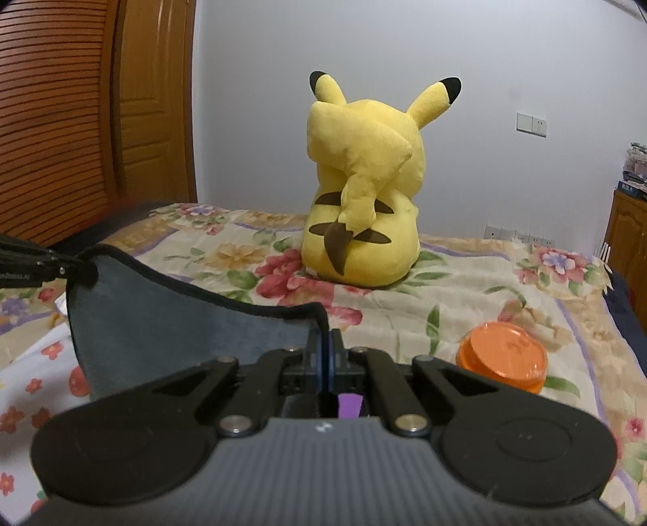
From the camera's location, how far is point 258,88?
146.2cm

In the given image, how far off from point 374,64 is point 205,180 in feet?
4.232

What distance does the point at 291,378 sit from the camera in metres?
0.088

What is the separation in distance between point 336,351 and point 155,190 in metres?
1.827

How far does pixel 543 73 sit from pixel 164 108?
208.2 centimetres

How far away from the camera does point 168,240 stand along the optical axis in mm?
723

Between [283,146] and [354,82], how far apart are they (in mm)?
530

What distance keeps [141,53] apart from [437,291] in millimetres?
1826

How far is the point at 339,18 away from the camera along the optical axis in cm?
115.7

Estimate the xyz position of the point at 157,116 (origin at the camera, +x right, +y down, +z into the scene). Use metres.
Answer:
(-0.985, -0.872, 1.396)

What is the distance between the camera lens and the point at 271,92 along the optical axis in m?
1.453

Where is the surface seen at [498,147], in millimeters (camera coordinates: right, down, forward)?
(845, -577, 1206)

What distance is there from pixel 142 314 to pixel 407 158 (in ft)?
1.485

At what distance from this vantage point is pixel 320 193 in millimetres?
596

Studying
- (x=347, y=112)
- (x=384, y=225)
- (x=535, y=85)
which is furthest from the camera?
(x=535, y=85)

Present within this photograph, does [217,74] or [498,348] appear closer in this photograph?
[498,348]

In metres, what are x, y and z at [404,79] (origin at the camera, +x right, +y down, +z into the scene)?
(0.383, -0.907, 1.222)

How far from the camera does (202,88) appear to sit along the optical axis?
1.555 metres

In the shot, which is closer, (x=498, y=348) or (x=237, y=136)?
(x=498, y=348)

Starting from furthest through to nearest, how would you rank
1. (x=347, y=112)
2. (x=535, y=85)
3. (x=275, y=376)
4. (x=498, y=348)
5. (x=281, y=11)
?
(x=281, y=11) → (x=535, y=85) → (x=347, y=112) → (x=498, y=348) → (x=275, y=376)

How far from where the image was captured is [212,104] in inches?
62.54

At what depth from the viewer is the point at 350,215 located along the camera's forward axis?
19.63 inches
